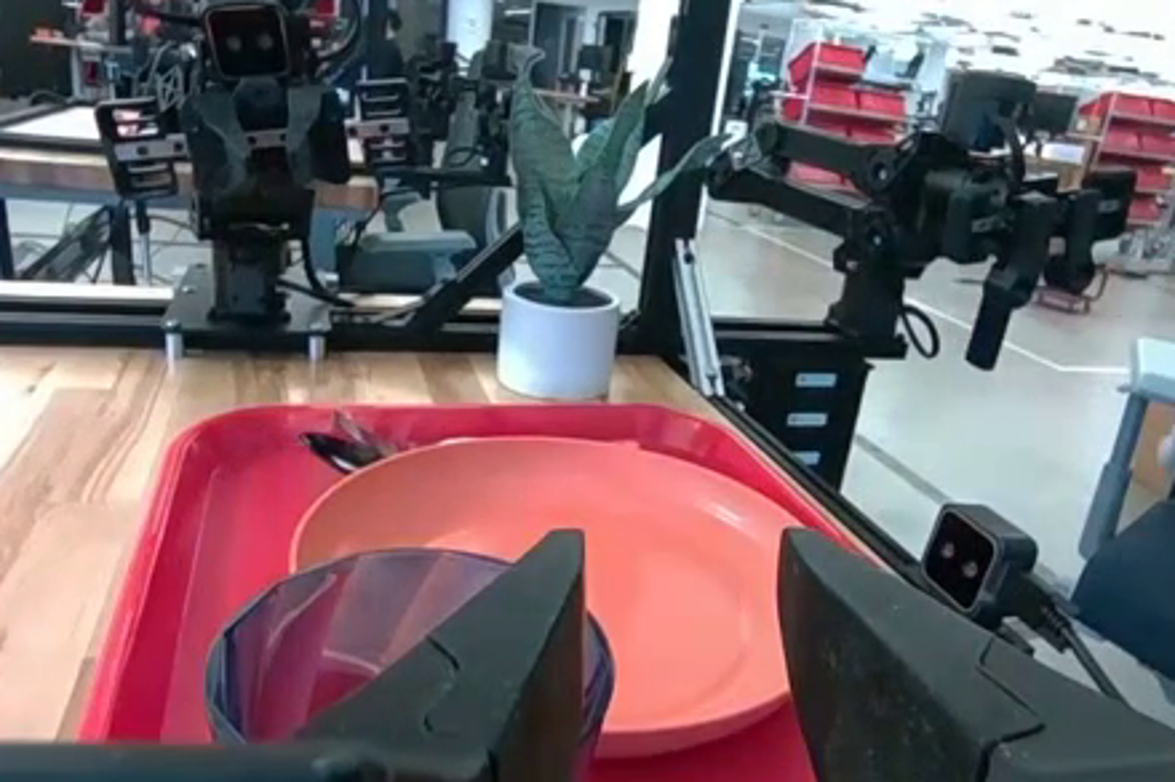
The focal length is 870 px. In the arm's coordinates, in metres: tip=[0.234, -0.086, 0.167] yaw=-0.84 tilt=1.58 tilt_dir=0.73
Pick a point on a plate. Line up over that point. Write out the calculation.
Plate: at (468, 495)
Where the gripper would land: below the image
Gap right in the image ≈ -0.076 m
Gap up in the image ≈ 0.348 m
Image right, in the arm's axes = (cos(yaw), sin(yaw)) = (cos(-0.84), sin(-0.84)) = (0.667, -0.745)
Image up, in the arm's axes = (-sin(yaw), cos(yaw)) = (0.745, 0.667)
Move = gap right × image right + gap up × image up = -0.076 × (0.667, -0.745) + 0.348 × (0.745, 0.667) = (0.209, 0.289) m
New position = tip + move = (0.234, -0.086) + (0.209, 0.289) = (0.443, 0.203) m
Length of the move = √(0.209² + 0.289²) = 0.357 m
Lined up before the move (within 0.02 m)? 0.357 ≥ 0.02, so no
